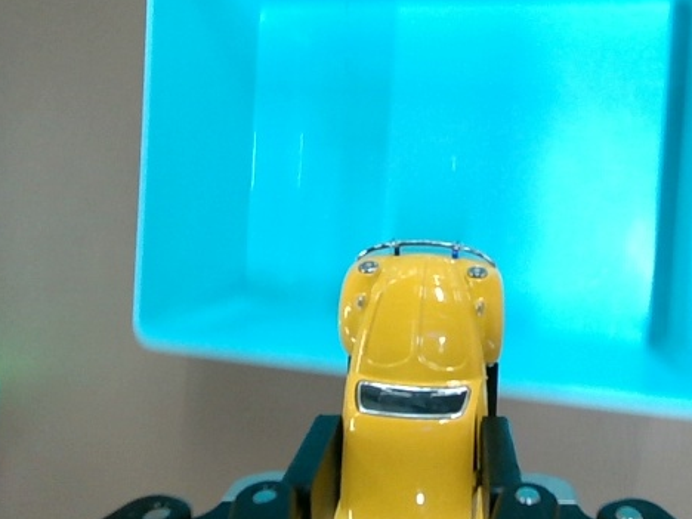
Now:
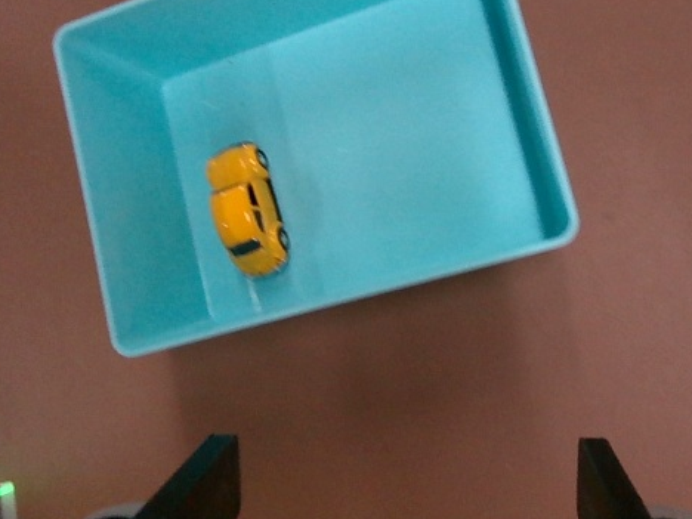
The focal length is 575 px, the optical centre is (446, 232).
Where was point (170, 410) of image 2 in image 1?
[176, 370]
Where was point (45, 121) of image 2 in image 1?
[118, 4]
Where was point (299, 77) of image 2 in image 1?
[422, 56]
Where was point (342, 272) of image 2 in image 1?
hidden
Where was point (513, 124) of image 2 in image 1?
[659, 205]
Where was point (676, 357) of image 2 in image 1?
out of view
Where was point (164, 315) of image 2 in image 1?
[196, 290]
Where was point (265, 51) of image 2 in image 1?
[392, 10]
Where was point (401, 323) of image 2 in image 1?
hidden
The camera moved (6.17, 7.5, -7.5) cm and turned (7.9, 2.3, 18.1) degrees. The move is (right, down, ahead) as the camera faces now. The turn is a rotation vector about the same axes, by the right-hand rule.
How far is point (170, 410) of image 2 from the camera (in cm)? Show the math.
Match in image 1: (176, 370)
Lens distortion: small
Corrected for the turn = (176, 370) rotated by (-7.9, -2.3, -18.1) degrees = (206, 548)
Disparity in y = 548 - 410 = 138 px
Pixels from centre = 548 - 232 = 316 px
Depth = (focal length × move down - pixels from centre × move ahead) / disparity = (575 × 7.5 - 316 × (-7.5)) / 138 = (4312.5 - (-2370)) / 138 = 6682.5 / 138 = 48.4 cm
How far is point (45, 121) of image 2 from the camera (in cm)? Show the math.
Match in image 1: (118, 4)
Lens distortion: small
Corrected for the turn = (118, 4) rotated by (-7.9, -2.3, -18.1) degrees = (55, 200)
Disparity in y = 200 - 121 = 79 px
Pixels from centre = 200 - 232 = -32 px
Depth = (focal length × move down - pixels from centre × move ahead) / disparity = (575 × 7.5 - (-32) × (-7.5)) / 79 = (4312.5 - 240) / 79 = 4072.5 / 79 = 51.6 cm
